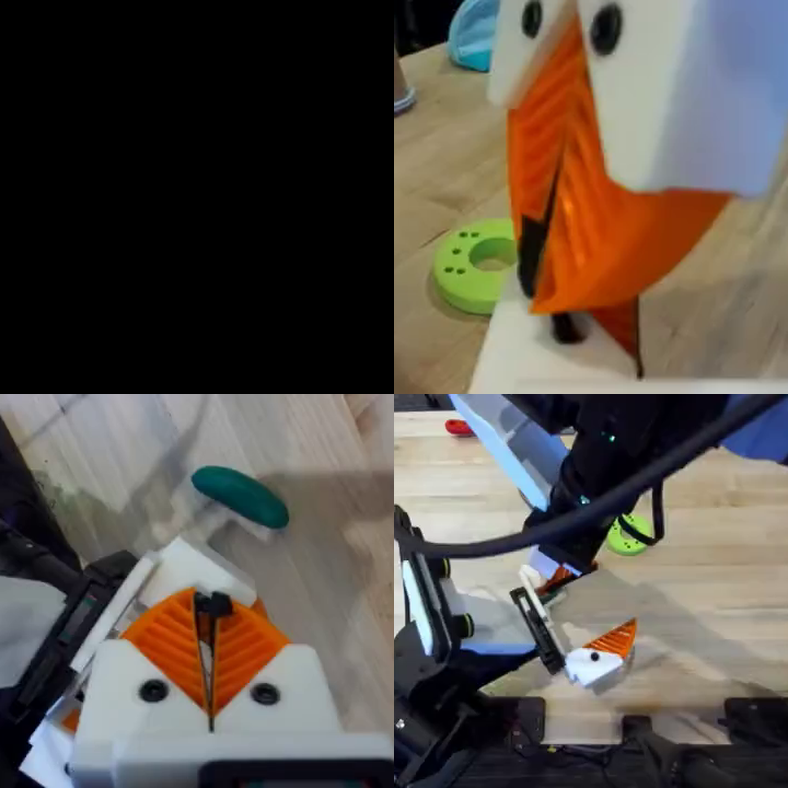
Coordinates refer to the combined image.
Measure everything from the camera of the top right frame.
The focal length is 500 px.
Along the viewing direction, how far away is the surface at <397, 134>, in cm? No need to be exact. 55 cm.
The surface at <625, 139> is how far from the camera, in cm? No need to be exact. 10 cm.
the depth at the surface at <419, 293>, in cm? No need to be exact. 37 cm.
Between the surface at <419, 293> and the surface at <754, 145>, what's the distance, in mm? 323 mm.
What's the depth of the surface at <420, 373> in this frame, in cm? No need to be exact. 32 cm.
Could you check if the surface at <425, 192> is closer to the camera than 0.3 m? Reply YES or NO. NO.
